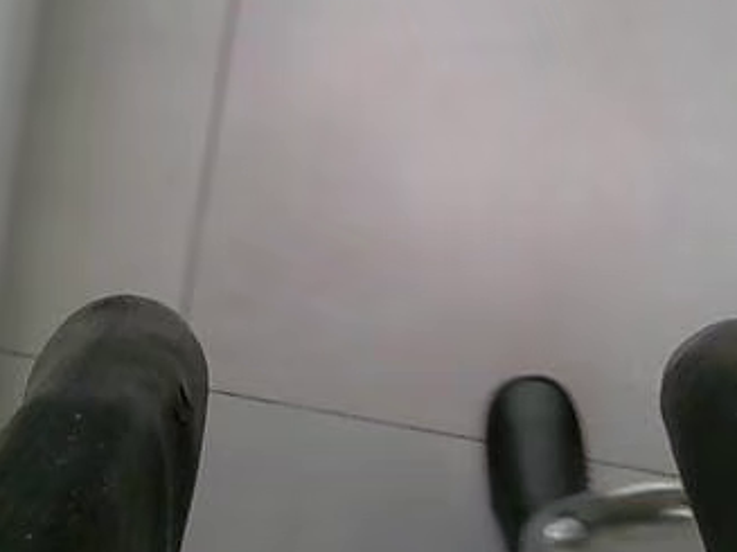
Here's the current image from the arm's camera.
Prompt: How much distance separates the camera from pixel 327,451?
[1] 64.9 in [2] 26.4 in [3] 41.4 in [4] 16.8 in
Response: 2

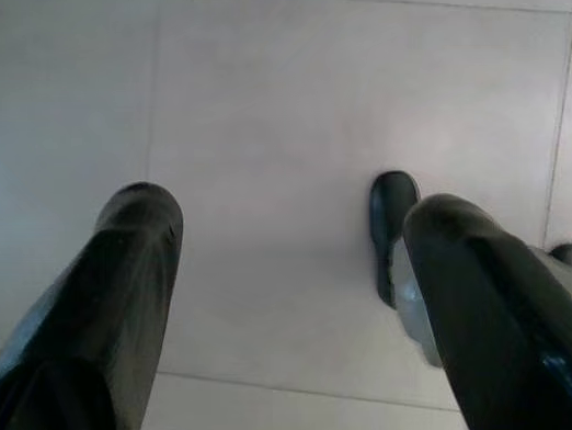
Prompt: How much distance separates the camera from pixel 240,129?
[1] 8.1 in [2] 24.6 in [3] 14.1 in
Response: 2

